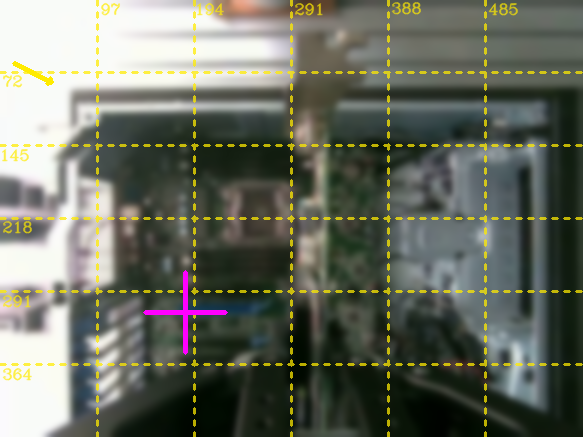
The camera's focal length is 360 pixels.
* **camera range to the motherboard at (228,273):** 438 millimeters.
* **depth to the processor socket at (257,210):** 440 millimeters.
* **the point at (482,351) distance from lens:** 364 millimeters.
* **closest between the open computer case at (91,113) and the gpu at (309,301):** The gpu.
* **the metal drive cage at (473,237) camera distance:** 367 millimeters.
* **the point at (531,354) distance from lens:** 325 millimeters.
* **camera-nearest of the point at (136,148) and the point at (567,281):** The point at (567,281).
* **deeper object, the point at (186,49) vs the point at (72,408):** The point at (186,49).
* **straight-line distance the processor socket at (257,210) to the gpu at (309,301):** 310 millimeters.
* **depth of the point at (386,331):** 445 millimeters.
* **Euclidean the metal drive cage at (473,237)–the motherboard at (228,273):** 277 millimeters.
